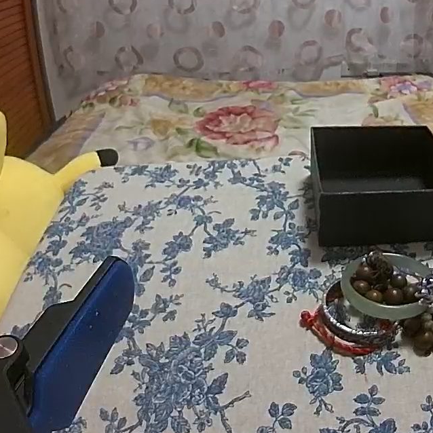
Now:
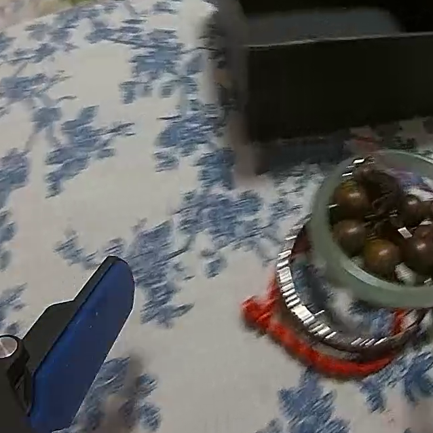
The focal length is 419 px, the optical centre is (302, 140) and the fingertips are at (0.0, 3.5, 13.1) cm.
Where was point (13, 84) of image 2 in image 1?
[179, 198]
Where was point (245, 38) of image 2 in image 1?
[320, 190]
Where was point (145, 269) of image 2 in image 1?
[253, 295]
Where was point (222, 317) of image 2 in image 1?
[289, 319]
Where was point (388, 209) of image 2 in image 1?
[384, 278]
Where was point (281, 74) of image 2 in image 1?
[334, 209]
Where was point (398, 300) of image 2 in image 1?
[380, 314]
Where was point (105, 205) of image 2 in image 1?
[237, 265]
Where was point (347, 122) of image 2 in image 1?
[376, 241]
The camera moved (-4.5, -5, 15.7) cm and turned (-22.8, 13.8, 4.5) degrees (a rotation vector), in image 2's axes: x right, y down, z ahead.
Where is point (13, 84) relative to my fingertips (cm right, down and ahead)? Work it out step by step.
Match in image 1: (179, 198)
Lens distortion: too large to triangulate
Depth by eye ≈ 21.2 cm
Right of the camera ≈ -17.9 cm
Down from the camera ≈ -3.5 cm
Offset = (right, down, depth) - fingertips = (-17.9, -3.5, 21.2) - (0.0, 3.5, 13.1) = (-17.9, -7.0, 8.1) cm
Between the fingers? no
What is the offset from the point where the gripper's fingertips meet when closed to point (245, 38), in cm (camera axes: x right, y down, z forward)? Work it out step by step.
Match in image 1: (320, 190)
Lens distortion: small
Without the rotation = (320, 190) rotated by (22.8, -13.8, -4.5) degrees = (213, 21)
Shift in x = 213 - 245 = -32 px
Pixels from centre = 213 - 302 = -89 px
Depth = (focal length · move right - pixels from centre · move ahead) / shift = (419 · (-4.5) - (-89) · 15.7) / (-32) = (-1885.5 - (-1397.3)) / (-32) = -488.2 / (-32) = 15.3 cm
Right of the camera = (x - centre x) · depth / focal length = (245 - 302) · 15.3 / 419 = -2.1 cm
Down from the camera = (y - centre y) · depth / focal length = (38 - 140) · 15.3 / 419 = -3.7 cm
Offset = (right, down, depth) - fingertips = (-2.1, -3.7, 15.3) - (0.0, 3.5, 13.1) = (-2.1, -7.2, 2.2) cm
Between the fingers? no
